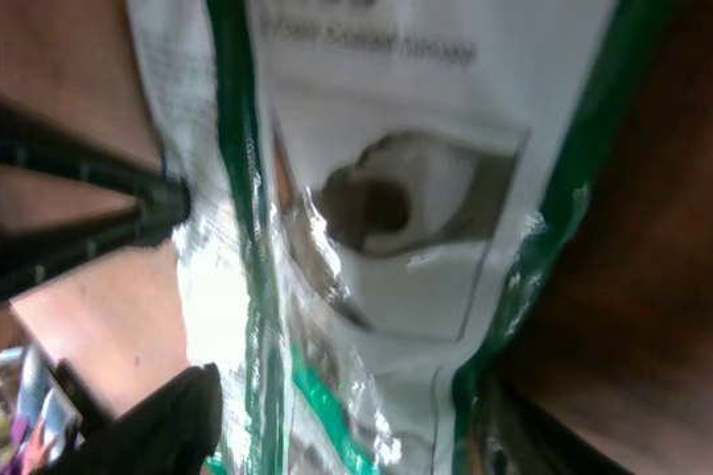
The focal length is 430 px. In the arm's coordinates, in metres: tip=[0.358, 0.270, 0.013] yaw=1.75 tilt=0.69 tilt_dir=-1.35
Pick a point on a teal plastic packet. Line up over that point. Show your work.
Teal plastic packet: at (387, 129)
Going straight down, the gripper lands at: (358, 376)
Error right in the image ≈ 0.002 m
Error up in the image ≈ 0.057 m
Image right, in the arm's axes = (cos(yaw), sin(yaw)) = (cos(1.75), sin(1.75)) = (-0.178, 0.984)
Image up, in the arm's axes = (-sin(yaw), cos(yaw)) = (-0.984, -0.178)
Move = error right × image right + error up × image up = 0.002 × (-0.178, 0.984) + 0.057 × (-0.984, -0.178) = (-0.056, -0.008) m
New position = tip + move = (0.358, 0.270) + (-0.056, -0.008) = (0.302, 0.262) m
Distance to move = √((-0.056)² + (-0.008)²) = 0.057 m
Lined up already (within 0.02 m)? 0.057 ≥ 0.02, so no
